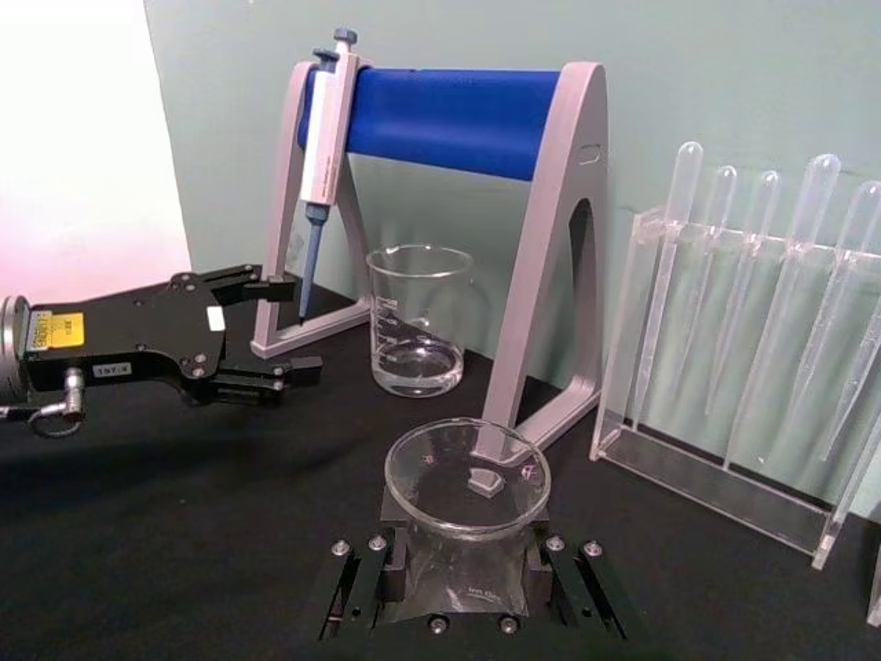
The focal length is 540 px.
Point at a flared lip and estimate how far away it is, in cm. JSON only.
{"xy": [465, 258], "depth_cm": 48.6}
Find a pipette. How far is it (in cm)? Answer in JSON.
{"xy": [686, 171], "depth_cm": 32.5}
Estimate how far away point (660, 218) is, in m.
0.35
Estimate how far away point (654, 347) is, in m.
0.42
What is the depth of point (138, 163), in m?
0.90
